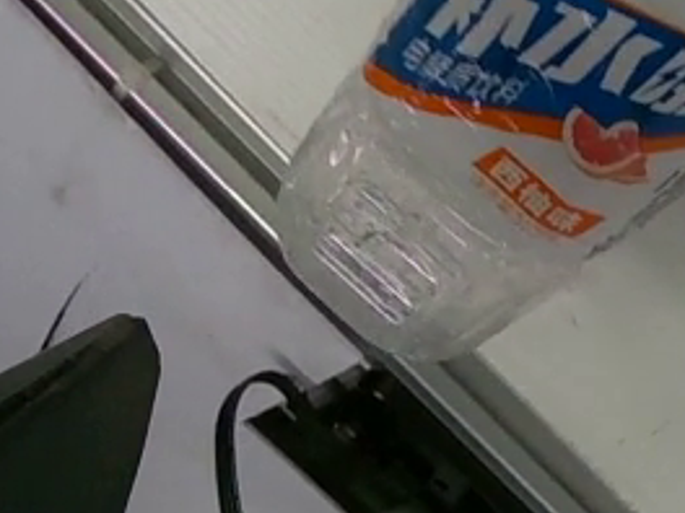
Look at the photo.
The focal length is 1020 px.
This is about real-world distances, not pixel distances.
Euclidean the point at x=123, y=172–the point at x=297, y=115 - 9.5 centimetres
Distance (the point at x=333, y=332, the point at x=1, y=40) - 15.4 centimetres
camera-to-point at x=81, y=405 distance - 12.6 centimetres
